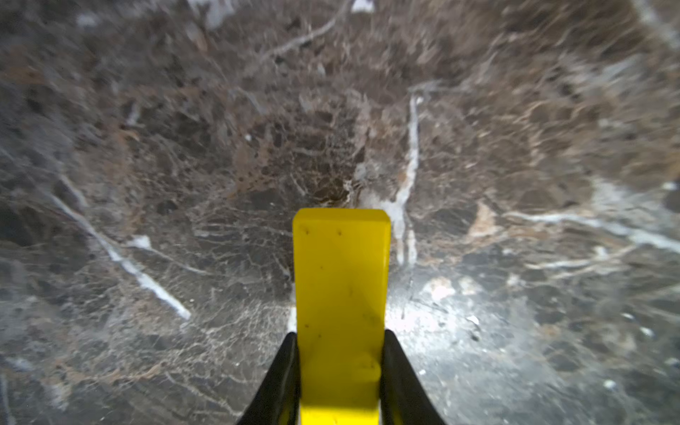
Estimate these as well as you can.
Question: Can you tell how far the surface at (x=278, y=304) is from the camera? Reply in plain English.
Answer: 4.7 inches.

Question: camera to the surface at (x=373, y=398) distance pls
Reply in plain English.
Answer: Its depth is about 3.1 inches.

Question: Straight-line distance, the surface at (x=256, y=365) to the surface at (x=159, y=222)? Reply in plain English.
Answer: Just about 3.2 inches.

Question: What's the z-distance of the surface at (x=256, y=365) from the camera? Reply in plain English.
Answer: Looks like 4.9 inches.

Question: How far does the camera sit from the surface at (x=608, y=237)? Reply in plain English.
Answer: Looks like 4.4 inches.

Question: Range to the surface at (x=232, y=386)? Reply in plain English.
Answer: Maybe 5.0 inches.

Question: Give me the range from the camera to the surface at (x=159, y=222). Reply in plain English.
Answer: The depth is 4.4 inches.

